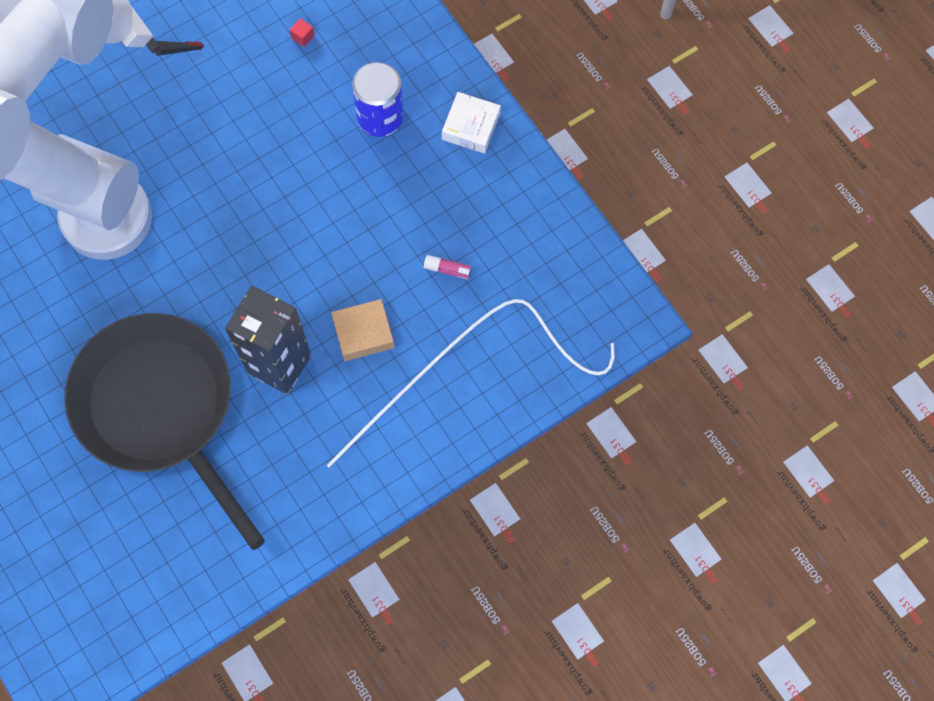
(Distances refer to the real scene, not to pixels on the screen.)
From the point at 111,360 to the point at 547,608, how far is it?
1.16 m

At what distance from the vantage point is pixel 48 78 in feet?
6.79

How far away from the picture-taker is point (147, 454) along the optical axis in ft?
6.16

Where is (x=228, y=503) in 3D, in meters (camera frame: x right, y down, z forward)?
(-0.333, 0.213, 1.797)

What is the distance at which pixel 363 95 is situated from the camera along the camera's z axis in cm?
194.5

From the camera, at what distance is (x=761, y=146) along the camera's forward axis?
3020 millimetres

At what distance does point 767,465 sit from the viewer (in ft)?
9.13

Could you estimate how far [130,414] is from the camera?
1894 millimetres

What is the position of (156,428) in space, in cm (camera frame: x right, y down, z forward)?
(-45.6, 11.4, 188.9)

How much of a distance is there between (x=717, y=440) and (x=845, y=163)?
748 millimetres

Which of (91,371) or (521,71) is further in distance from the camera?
(521,71)

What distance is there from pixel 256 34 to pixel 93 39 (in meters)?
0.41

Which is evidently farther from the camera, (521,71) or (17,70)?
(521,71)

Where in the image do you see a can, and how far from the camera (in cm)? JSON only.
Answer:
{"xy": [378, 99], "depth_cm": 194.4}

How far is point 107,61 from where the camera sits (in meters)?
2.08

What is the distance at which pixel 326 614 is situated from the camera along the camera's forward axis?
2.67m

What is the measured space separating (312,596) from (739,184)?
1344mm

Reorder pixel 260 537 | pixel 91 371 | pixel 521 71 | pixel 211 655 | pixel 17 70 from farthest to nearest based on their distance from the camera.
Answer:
pixel 521 71 → pixel 211 655 → pixel 91 371 → pixel 260 537 → pixel 17 70
